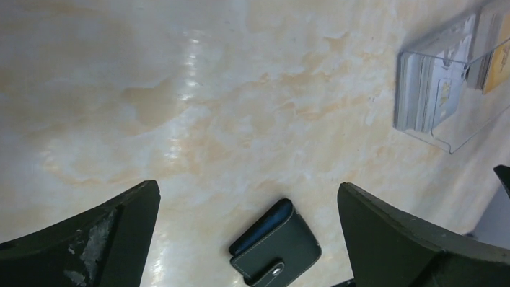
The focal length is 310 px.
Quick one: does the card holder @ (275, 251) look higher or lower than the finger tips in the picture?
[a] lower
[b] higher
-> a
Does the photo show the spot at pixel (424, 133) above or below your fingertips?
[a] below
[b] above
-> b
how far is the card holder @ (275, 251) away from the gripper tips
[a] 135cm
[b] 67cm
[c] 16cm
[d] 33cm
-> c
